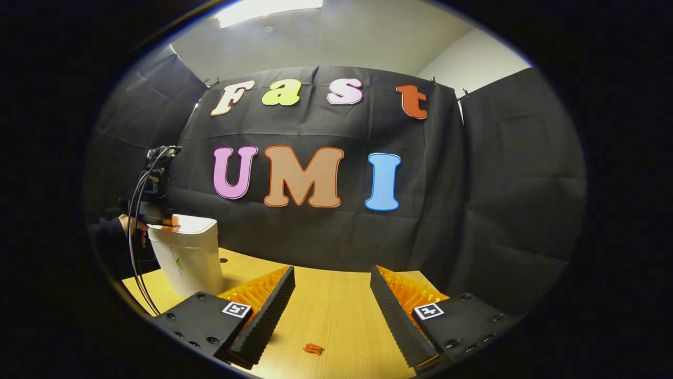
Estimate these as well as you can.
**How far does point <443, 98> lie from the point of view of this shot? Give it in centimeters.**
72.0 cm

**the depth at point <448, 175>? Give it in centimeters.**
71.1 cm

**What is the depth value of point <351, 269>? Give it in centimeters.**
75.4 cm

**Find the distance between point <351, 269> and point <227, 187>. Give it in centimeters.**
75.6 cm

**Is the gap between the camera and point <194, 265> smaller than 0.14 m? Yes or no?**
no

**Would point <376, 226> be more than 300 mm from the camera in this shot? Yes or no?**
yes

